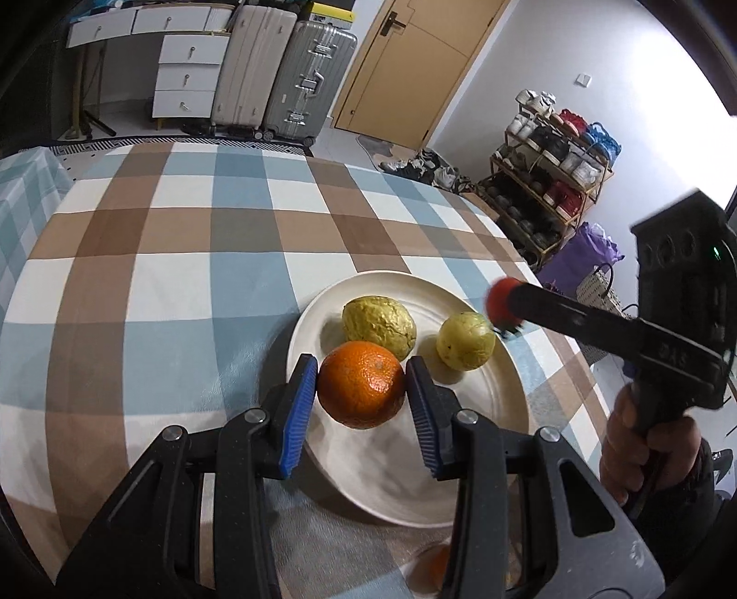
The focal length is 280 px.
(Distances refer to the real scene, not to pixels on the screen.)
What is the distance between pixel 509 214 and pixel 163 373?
2047mm

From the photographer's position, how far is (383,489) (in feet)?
0.52

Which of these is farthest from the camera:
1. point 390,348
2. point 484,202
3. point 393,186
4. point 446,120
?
point 446,120

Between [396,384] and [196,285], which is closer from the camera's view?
[396,384]

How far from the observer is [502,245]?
54.1 cm

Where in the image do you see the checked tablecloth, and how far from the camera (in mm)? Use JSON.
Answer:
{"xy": [184, 276], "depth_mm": 211}

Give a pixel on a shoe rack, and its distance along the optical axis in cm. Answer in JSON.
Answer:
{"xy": [547, 170], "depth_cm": 152.6}

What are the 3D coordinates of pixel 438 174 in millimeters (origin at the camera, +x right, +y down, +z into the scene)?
(695, -1034, 2345)

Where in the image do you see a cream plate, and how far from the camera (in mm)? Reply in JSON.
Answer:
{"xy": [369, 474], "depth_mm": 164}

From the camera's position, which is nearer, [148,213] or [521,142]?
[148,213]

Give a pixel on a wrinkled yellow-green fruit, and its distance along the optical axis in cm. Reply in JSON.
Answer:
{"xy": [379, 326], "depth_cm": 19.4}

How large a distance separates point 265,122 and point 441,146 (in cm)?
214.0

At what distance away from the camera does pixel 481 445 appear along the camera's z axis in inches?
2.48

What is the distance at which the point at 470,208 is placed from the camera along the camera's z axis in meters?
0.61

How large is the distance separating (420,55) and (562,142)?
182.2 centimetres

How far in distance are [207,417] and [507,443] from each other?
0.559ft

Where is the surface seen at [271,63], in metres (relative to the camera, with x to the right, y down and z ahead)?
(-0.583, -1.465, 1.335)

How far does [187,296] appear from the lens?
0.657ft

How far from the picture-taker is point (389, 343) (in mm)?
192

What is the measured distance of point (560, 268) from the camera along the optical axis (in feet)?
4.56

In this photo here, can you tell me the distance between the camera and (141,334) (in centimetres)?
16.2
